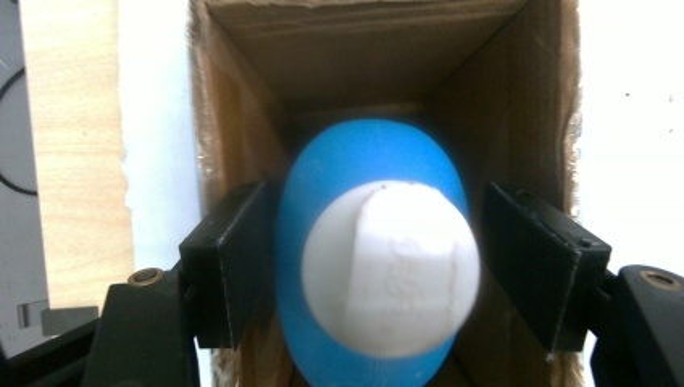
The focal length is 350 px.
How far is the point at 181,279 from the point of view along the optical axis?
0.065 meters

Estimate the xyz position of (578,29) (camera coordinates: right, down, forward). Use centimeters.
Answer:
(6.2, -4.3, 9.1)

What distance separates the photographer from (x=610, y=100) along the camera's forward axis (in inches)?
9.98

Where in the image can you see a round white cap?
(379, 273)

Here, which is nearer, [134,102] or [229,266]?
[229,266]

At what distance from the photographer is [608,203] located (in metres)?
0.255

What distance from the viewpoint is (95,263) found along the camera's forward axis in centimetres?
27.7

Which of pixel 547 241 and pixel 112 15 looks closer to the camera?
pixel 547 241

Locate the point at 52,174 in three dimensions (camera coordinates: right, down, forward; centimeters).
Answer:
(-23.1, -1.5, 27.7)

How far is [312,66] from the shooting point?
0.463ft

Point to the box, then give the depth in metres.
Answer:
[242, 121], 0.120 metres

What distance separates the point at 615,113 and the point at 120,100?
1.224ft

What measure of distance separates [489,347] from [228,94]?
138 mm

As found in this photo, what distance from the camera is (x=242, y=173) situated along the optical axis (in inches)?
4.35

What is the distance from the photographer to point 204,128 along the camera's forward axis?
0.094 m

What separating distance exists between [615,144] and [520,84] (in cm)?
20.1

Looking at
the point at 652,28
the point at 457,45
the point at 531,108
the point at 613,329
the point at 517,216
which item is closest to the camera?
the point at 613,329

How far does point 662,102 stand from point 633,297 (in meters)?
0.284

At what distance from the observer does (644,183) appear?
0.255 meters
